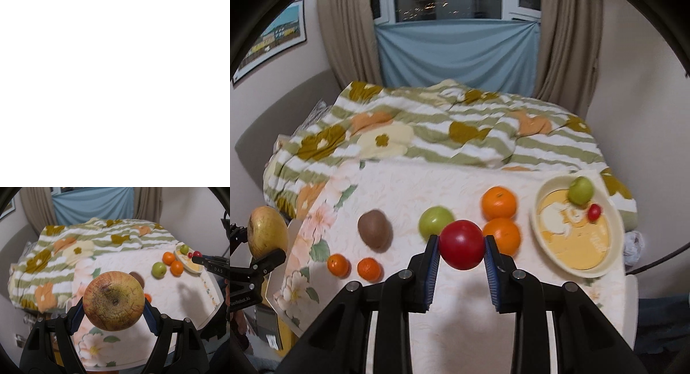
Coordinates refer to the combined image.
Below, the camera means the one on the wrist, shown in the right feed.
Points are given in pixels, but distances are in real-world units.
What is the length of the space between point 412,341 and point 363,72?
5.519ft

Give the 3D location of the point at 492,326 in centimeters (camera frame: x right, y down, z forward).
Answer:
(4.2, 17.0, 18.5)

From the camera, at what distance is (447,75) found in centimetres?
121.8

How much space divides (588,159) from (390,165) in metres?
0.80

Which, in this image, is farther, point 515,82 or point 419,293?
point 515,82

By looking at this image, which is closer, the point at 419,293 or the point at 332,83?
the point at 419,293

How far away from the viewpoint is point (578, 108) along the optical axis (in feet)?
3.34

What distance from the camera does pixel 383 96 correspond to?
31.59 inches

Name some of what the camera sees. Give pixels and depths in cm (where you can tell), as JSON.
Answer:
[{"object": "table", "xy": [488, 333], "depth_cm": 17.8}, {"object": "small red fruit", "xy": [461, 244], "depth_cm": 10.3}, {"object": "cream bowl", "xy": [607, 258]}, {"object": "small green fruit", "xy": [580, 190], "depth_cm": 26.0}]

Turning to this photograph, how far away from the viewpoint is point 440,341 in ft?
0.57

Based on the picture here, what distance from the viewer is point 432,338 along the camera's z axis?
0.17 meters

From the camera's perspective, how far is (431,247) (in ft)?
0.32

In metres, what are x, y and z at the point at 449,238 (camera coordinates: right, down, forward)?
(-0.006, 0.025, 0.105)

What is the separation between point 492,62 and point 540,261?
1.44 meters

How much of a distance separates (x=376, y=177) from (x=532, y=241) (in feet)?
1.07

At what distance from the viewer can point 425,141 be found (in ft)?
2.35

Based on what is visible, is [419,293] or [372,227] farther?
[372,227]

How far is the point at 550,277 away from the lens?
220 mm
